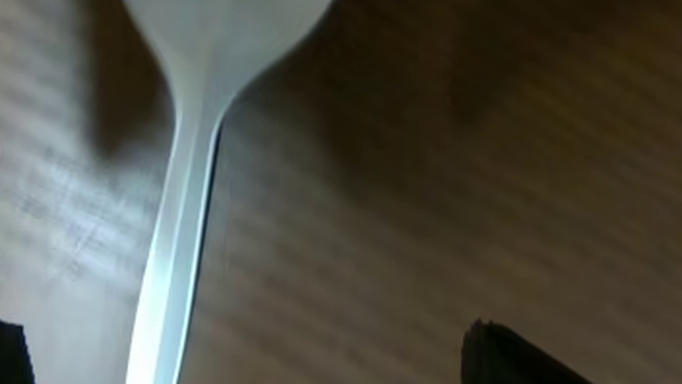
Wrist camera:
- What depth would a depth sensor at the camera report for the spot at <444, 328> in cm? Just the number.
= 14
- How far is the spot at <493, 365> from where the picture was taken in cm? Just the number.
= 9
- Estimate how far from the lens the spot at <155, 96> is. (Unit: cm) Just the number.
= 11
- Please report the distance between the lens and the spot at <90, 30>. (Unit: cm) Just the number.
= 11
